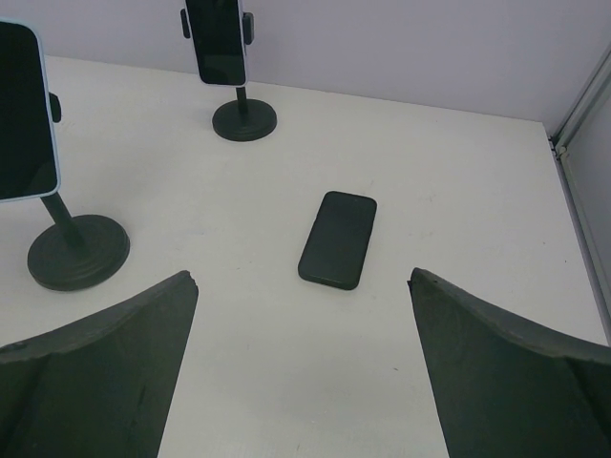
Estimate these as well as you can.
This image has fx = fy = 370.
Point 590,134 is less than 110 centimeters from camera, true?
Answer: Yes.
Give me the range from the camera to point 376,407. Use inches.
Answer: 14.0 inches.
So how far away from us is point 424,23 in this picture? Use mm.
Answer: 603 millimeters.
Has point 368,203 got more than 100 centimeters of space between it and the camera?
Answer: No.
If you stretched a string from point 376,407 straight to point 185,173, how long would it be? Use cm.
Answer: 42.3 centimeters.
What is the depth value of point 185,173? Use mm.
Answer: 572 millimeters.
